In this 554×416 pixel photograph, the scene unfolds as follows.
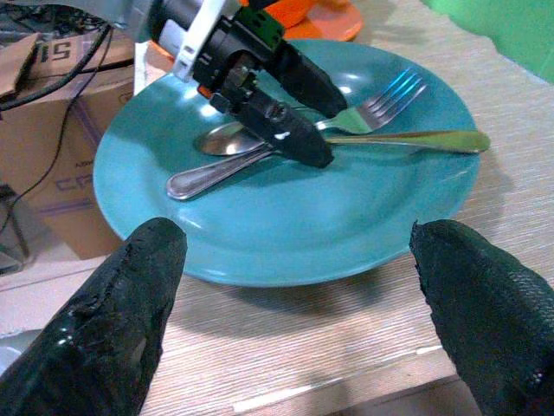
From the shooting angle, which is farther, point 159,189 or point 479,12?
point 479,12

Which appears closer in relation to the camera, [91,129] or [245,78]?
[245,78]

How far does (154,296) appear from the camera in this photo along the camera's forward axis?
78 millimetres

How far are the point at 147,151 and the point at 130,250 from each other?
170 mm

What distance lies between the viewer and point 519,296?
0.203 feet

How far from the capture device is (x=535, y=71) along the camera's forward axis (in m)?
0.28

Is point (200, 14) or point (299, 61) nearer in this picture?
point (200, 14)

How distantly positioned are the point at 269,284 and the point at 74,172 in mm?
817

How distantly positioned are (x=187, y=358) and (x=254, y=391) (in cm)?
3.4

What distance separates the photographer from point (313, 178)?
21.4cm

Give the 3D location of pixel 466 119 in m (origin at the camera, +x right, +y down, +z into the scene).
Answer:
(0.108, -0.050, 0.199)

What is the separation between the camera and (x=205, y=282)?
17.9cm

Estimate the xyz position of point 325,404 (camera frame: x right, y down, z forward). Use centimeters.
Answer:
(2.0, 7.8, 14.0)

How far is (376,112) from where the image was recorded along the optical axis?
23.2cm

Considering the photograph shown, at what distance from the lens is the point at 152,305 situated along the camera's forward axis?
77 millimetres

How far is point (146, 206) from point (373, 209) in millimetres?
125

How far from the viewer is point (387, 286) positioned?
0.17 metres
